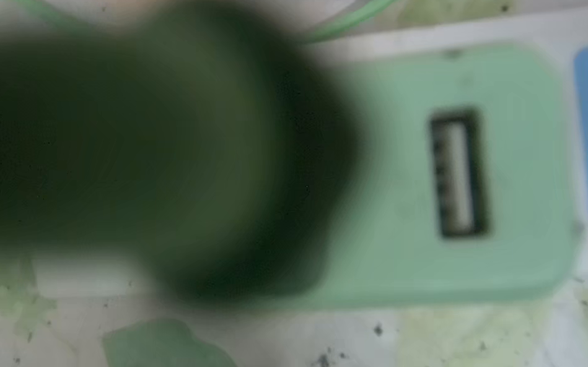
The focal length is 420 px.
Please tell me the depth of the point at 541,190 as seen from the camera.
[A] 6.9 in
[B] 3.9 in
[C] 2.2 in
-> [B] 3.9 in
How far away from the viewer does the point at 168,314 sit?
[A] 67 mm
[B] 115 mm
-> [B] 115 mm
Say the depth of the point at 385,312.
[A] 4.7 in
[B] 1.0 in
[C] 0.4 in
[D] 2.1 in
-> [A] 4.7 in
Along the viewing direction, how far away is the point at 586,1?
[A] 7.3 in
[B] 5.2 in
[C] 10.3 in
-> [B] 5.2 in
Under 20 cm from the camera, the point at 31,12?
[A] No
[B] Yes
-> [B] Yes
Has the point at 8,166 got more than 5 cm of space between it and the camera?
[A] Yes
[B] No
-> [A] Yes
